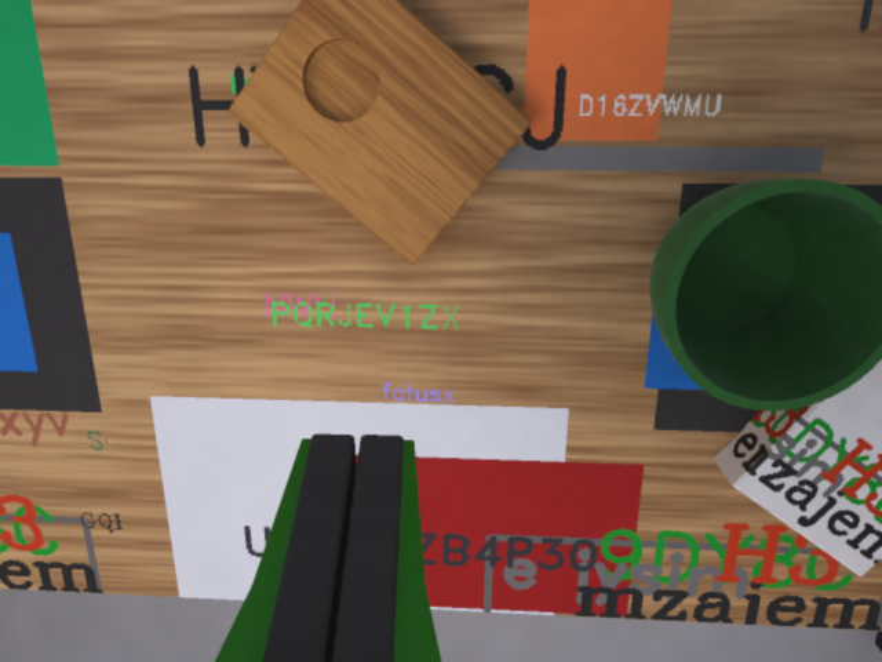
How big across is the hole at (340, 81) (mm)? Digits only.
20
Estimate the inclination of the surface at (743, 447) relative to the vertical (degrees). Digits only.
0
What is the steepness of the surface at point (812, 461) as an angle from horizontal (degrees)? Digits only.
0
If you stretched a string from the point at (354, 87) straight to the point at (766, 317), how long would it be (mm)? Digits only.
129
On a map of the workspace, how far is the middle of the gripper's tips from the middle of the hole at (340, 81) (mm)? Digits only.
71
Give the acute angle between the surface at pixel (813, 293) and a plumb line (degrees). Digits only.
19
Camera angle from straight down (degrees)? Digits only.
18
